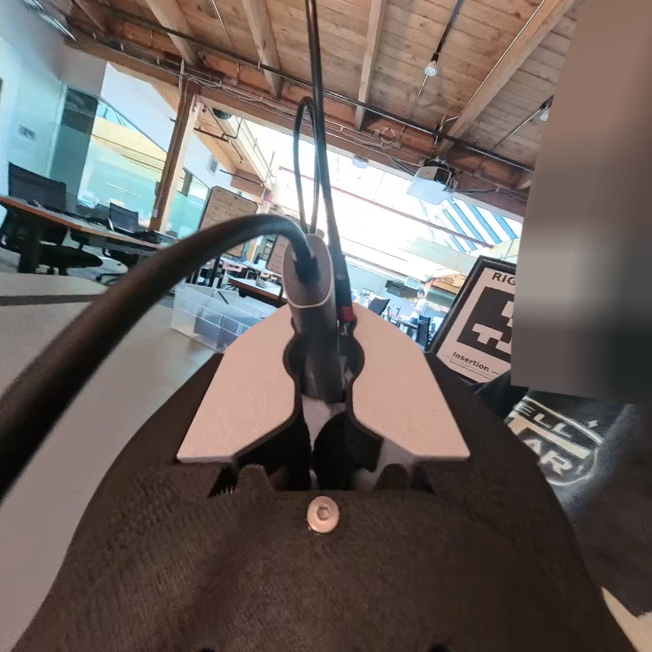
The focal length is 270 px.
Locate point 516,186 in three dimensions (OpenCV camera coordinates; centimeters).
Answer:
(275.8, -201.7, 395.7)

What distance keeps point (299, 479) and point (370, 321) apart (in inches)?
2.98

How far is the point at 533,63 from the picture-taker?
249.0 centimetres

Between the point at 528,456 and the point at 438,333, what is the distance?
620 millimetres

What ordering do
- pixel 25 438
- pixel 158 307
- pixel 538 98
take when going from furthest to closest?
1. pixel 538 98
2. pixel 158 307
3. pixel 25 438

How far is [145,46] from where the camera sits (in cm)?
395.8

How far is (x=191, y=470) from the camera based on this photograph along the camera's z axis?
0.06 metres

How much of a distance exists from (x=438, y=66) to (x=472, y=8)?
2.074ft

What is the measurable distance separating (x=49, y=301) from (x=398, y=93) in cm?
426.0

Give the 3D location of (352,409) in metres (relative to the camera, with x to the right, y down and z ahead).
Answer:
(0.007, 0.022, 0.074)

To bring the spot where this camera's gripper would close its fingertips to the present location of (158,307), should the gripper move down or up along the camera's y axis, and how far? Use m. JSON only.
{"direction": "up", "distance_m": 0.039}

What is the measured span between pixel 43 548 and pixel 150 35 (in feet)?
19.91

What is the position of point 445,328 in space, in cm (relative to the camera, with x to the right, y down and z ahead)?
(27.8, 0.7, 64.0)

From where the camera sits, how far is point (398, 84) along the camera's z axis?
3240 millimetres

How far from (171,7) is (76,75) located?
204.3 centimetres

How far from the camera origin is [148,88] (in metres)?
4.71

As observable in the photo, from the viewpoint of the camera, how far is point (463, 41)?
2.51 meters

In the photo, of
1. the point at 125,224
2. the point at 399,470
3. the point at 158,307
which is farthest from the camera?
the point at 125,224

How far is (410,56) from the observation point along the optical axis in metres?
2.84

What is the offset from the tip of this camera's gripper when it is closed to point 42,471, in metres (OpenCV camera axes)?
(-0.209, 0.117, 0.058)

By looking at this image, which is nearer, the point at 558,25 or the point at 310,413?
the point at 310,413

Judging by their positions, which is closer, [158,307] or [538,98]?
[158,307]

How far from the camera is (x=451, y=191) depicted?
3.49 meters

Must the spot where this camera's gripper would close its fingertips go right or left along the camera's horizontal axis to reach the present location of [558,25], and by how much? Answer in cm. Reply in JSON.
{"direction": "right", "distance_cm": 183.0}

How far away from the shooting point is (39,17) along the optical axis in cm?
355.6

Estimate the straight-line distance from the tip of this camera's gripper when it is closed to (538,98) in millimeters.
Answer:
4160

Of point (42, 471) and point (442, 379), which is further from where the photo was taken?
point (42, 471)
